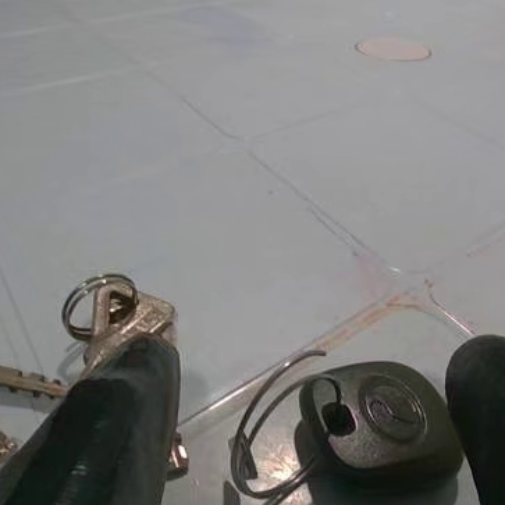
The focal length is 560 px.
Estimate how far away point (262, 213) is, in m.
0.192
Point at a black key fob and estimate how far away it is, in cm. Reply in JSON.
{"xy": [388, 438], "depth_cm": 11.2}
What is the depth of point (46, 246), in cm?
17.3
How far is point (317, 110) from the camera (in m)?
0.264
